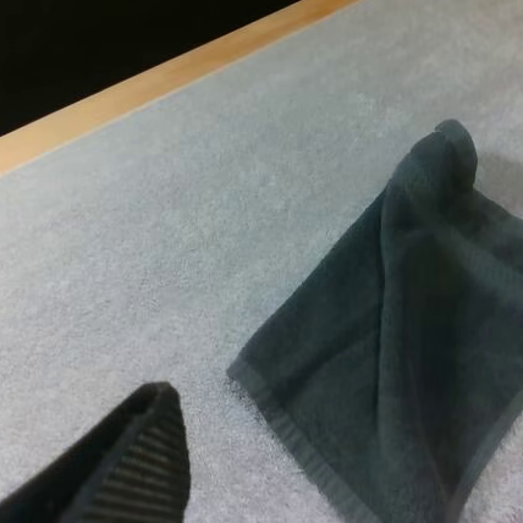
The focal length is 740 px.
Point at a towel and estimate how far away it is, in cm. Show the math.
Position in the image: (391, 373)
Endpoints: (326, 257), (514, 416)
Apparent size = sqrt((514 - 326)**2 + (416 - 257)**2) = 246 px
Physical size ~ 17.0 cm
Distance = focal length * physical size / apparent size = 740 * 17.0 / 246 = 51.1 cm
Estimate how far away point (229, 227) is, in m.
0.580
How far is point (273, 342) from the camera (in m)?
0.498
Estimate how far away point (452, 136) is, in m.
0.600
